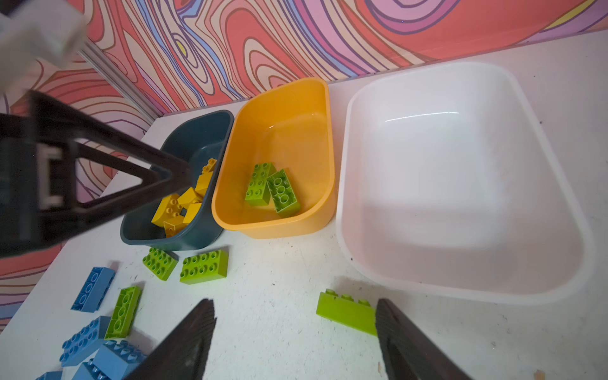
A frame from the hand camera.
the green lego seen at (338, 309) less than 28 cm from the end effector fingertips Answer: yes
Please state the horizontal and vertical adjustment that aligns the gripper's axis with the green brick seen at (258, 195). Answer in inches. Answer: Aligning the claw with the green brick seen at (258, 195) in the gripper's own frame takes 1.8 in left and 2.4 in down.
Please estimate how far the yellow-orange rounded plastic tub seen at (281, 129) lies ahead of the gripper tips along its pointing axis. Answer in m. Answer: Looks like 0.349 m.
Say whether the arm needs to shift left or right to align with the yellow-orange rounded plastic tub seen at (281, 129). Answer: It's left for the yellow-orange rounded plastic tub seen at (281, 129).
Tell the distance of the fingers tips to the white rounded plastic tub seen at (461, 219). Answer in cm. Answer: It measures 21.9 cm.
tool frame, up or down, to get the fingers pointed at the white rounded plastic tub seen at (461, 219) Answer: In the gripper's own frame, pointing straight at the white rounded plastic tub seen at (461, 219) requires the gripper to move down.
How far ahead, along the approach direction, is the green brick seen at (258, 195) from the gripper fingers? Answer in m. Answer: Close to 0.216 m.
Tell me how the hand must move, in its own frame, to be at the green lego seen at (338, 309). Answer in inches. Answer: Measured from the fingertips in the end effector's frame, the green lego seen at (338, 309) lies 1.8 in right, 3.6 in down and 2.6 in forward.
